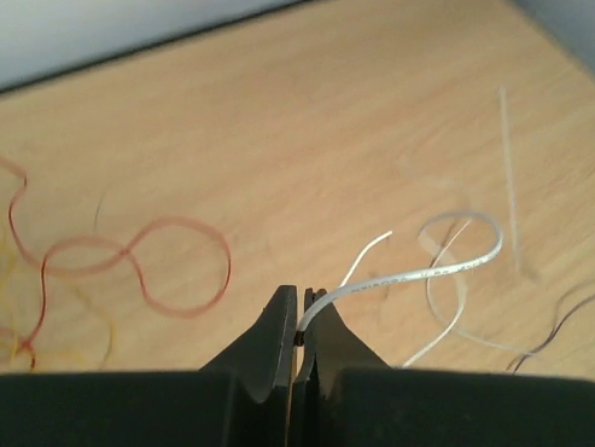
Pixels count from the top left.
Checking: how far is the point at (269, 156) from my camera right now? 0.488 m
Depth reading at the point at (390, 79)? 0.572 m
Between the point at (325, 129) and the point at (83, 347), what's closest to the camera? the point at (83, 347)
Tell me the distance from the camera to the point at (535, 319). 0.436 m
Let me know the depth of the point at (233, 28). 0.579 m
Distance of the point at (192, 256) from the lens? 0.420 m
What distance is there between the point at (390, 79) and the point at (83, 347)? 0.440 m
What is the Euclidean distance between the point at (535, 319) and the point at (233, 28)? 0.466 m
